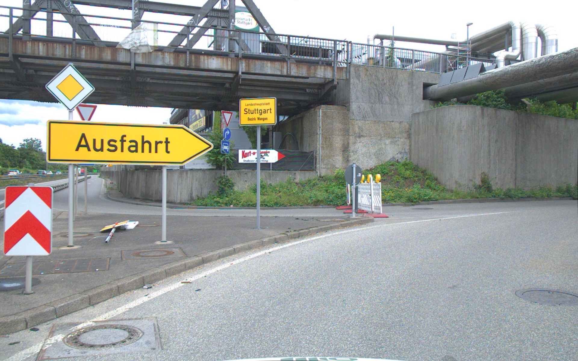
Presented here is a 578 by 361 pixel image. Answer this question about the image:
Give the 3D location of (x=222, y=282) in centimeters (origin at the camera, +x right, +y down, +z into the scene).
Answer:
(-103, 143, 697)

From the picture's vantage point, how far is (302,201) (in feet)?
70.1

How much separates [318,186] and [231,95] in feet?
23.6

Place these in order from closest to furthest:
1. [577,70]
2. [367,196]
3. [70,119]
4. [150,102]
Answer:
[70,119] < [367,196] < [577,70] < [150,102]

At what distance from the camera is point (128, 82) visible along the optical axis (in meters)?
24.8

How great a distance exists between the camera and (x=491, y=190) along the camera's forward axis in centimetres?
2309

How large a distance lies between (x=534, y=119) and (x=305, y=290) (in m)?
22.1

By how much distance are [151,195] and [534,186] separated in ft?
65.5

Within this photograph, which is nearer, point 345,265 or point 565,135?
point 345,265

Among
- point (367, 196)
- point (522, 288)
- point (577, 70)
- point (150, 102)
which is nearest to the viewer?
point (522, 288)

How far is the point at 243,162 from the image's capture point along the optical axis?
79.1 feet

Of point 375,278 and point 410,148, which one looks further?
point 410,148

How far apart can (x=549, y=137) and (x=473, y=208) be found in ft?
33.2

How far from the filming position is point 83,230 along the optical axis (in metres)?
11.8

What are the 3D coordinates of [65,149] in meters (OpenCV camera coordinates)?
(-4.17, -0.49, 8.86)

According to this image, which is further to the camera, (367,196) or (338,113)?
(338,113)

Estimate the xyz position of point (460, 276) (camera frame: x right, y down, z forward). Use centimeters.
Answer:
(255, 143, 742)

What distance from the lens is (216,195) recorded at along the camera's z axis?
77.5 ft

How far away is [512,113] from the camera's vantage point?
78.8 feet

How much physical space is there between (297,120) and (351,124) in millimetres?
4094

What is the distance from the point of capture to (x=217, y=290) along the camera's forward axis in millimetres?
6545

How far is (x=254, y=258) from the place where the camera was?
8.66 meters

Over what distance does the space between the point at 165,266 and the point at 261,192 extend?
51.7ft
